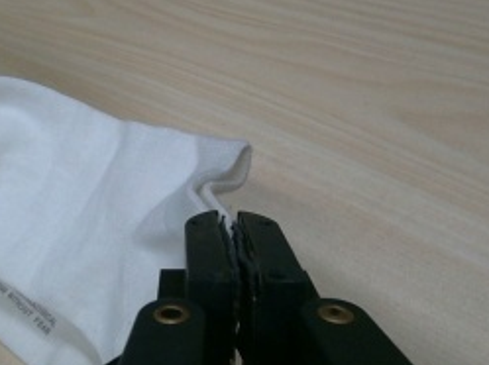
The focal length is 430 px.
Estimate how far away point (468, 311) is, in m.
0.150
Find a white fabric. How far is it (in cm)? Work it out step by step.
Location: (50, 191)
Edge pixels: (7, 344), (75, 100)
Size in pixels = sqrt((75 - 7)**2 + (344 - 100)**2) = 253 px
Actual size ~ 10.8 cm
Distance = focal length * actual size / size in pixels = 430 * 10.8 / 253 = 18.4 cm
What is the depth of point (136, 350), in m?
0.062
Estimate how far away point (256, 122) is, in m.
0.208
